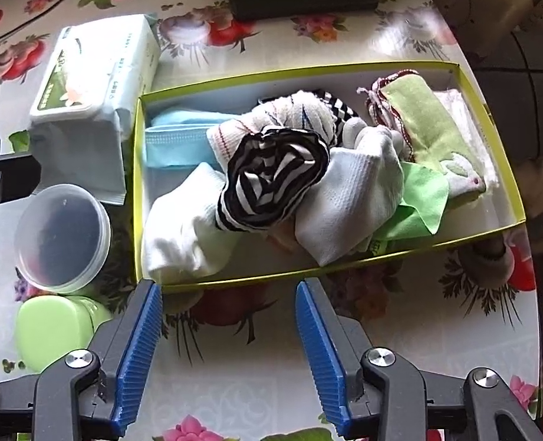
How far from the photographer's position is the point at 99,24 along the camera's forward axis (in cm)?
25.6

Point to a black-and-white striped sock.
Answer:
[275, 178]

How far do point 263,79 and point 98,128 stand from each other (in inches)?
5.19

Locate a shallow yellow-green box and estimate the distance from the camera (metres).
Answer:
(298, 79), 0.275 metres

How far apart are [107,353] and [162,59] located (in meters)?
0.310

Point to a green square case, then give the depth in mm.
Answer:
(49, 331), 176 mm

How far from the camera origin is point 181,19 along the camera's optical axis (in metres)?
0.336

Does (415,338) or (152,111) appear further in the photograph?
(152,111)

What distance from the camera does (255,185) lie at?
0.199m

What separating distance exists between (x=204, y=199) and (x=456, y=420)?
7.15 inches

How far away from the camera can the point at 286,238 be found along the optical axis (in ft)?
0.738

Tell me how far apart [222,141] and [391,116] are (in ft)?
0.404

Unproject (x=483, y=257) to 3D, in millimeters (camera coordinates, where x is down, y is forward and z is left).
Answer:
(32, 254, -170)

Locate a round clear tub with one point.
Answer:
(65,236)

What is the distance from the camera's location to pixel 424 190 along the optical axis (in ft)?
0.740

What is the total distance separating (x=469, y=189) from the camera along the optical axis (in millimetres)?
216

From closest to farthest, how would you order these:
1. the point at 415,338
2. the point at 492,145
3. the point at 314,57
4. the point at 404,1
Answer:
1. the point at 415,338
2. the point at 492,145
3. the point at 314,57
4. the point at 404,1

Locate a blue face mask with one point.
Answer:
[174, 142]

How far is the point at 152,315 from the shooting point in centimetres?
10.5

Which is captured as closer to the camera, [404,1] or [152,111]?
[152,111]

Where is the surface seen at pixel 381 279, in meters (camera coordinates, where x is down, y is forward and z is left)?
(0.043, 0.250, -0.079)

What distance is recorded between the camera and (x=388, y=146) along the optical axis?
0.211m

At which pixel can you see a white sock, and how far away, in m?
[185, 230], 0.205 m
